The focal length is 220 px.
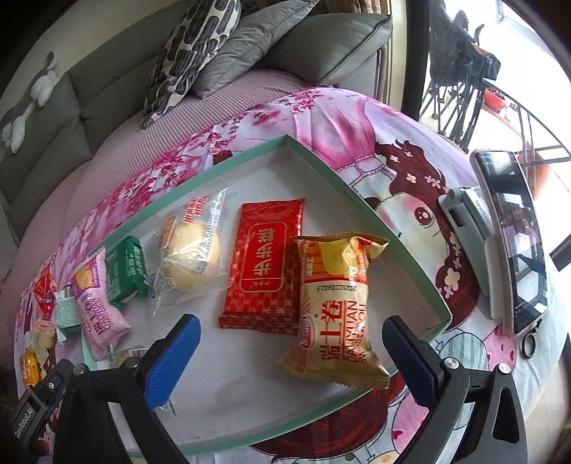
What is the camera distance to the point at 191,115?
0.355 meters

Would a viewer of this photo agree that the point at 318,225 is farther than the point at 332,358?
Yes

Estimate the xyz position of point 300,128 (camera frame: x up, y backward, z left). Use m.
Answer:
(0.168, -0.264, -0.014)

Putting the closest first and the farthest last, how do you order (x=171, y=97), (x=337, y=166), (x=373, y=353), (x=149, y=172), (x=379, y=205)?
1. (x=373, y=353)
2. (x=379, y=205)
3. (x=337, y=166)
4. (x=149, y=172)
5. (x=171, y=97)

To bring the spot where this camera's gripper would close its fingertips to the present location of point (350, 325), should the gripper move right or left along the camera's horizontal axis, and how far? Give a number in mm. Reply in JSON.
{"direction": "right", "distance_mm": 29}

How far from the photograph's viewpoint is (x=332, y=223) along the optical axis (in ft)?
0.589

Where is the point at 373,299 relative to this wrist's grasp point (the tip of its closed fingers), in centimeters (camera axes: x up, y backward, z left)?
(0.3, -1.6, -5.8)

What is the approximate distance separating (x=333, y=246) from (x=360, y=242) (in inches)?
0.63

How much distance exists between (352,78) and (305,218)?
45.8 centimetres

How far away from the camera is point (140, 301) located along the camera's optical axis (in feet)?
0.573

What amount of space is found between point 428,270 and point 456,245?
0.045 meters

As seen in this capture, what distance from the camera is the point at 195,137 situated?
1.019 feet

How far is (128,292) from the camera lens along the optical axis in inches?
6.16

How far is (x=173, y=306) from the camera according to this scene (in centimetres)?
16.7

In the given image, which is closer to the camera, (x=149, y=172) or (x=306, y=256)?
(x=306, y=256)

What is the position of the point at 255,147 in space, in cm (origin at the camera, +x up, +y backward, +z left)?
(10.9, -21.1, 3.6)

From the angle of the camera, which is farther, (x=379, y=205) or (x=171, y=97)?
(x=171, y=97)

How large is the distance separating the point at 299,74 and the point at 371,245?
478 millimetres

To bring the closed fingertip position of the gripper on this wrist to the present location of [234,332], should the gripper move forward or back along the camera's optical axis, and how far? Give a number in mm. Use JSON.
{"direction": "forward", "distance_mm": 21}

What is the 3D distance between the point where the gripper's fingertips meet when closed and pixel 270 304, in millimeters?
19

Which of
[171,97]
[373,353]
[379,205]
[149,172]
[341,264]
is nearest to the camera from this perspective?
[373,353]

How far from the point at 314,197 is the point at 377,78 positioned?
0.512 metres

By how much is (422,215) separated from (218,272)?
177 mm

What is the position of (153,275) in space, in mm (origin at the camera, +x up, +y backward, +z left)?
(-17, -141, 101)

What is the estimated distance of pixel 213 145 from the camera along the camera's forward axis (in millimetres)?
286

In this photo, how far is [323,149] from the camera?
0.774 ft

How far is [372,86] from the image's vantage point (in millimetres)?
429
